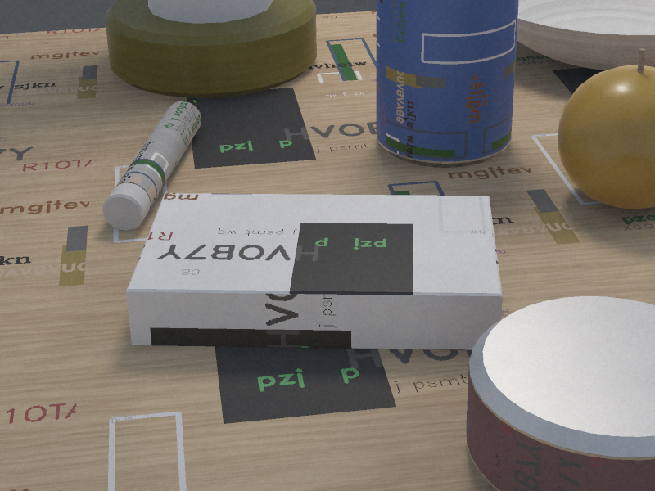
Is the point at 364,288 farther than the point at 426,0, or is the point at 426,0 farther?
the point at 426,0

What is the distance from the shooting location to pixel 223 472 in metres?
0.391

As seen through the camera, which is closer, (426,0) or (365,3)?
(426,0)

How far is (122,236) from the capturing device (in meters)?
0.534

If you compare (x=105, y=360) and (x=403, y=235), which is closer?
(x=105, y=360)

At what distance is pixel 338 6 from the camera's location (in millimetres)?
3526

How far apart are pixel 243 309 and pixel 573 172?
171 millimetres

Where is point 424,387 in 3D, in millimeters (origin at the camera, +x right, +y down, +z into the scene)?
(34, 49, 430)

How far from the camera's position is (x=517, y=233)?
52.9 cm

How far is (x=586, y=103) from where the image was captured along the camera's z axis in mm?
525

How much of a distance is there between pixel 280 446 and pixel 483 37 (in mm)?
237

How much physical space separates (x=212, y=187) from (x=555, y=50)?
21.7cm

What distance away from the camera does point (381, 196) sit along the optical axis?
50.8 centimetres

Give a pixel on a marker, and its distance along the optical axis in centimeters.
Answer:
(152, 167), 55.6 centimeters

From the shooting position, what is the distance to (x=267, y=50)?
66.8cm

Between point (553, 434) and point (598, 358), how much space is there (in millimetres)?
40

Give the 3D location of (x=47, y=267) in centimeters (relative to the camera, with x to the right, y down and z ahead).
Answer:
(-11.5, 0.9, 51.1)

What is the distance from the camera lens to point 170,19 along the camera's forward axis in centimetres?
68.0
